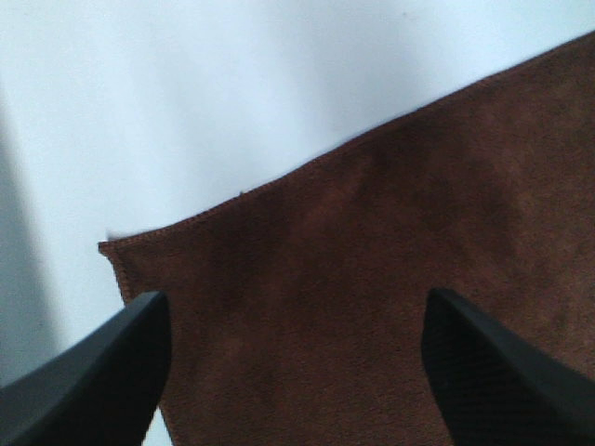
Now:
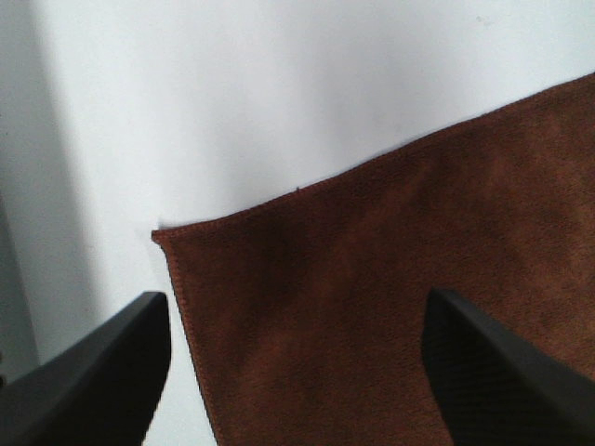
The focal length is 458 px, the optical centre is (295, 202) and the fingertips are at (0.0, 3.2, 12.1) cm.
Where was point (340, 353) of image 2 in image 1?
[292, 355]
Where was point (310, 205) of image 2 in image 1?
[254, 209]
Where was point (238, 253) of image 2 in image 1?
[185, 260]
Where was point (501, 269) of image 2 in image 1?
[446, 262]
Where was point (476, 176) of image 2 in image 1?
[413, 170]
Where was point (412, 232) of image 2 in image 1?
[355, 230]
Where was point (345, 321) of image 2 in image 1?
[295, 322]
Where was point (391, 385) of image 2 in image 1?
[345, 384]
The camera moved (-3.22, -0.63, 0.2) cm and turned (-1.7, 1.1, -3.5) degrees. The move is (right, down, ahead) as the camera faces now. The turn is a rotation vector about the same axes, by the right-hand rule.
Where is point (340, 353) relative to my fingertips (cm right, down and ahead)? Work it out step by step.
In image 1: (292, 355)
Lens distortion: small
With the camera's turn undone = (292, 355) rotated by (1.7, -1.1, 3.5) degrees = (274, 339)
Disparity in x = 274 - 340 = -66 px
Pixels from centre = 274 - 295 = -21 px
Depth = (focal length * move right - pixels from centre * move ahead) / disparity = (458 * (-3.22) - (-21) * 0.2) / (-66) = (-1474.76 - (-4.2)) / (-66) = -1470.56 / (-66) = 22.3 cm
Right of the camera = (x - centre x) * depth / focal length = (340 - 295) * 22.3 / 458 = 2.2 cm
Down from the camera = (y - centre y) * depth / focal length = (353 - 202) * 22.3 / 458 = 7.4 cm
From the fingertips = (right, down, depth) - fingertips = (2.2, 7.4, 22.3) - (0.0, 3.2, 12.1) = (2.2, 4.2, 10.2) cm
Would closing now pinch that exact spot? no
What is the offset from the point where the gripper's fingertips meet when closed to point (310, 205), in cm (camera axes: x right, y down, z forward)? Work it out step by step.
In image 1: (254, 209)
Lens distortion: small
With the camera's turn undone = (254, 209) rotated by (1.7, -1.1, 3.5) degrees = (245, 193)
Disparity in x = 245 - 310 = -65 px
Pixels from centre = 245 - 295 = -50 px
Depth = (focal length * move right - pixels from centre * move ahead) / disparity = (458 * (-3.22) - (-50) * 0.2) / (-65) = (-1474.76 - (-10)) / (-65) = -1464.76 / (-65) = 22.5 cm
Right of the camera = (x - centre x) * depth / focal length = (310 - 295) * 22.5 / 458 = 0.7 cm
Down from the camera = (y - centre y) * depth / focal length = (205 - 202) * 22.5 / 458 = 0.1 cm
From the fingertips = (right, down, depth) - fingertips = (0.7, 0.1, 22.5) - (0.0, 3.2, 12.1) = (0.7, -3.1, 10.4) cm
Would closing now pinch that exact spot? no
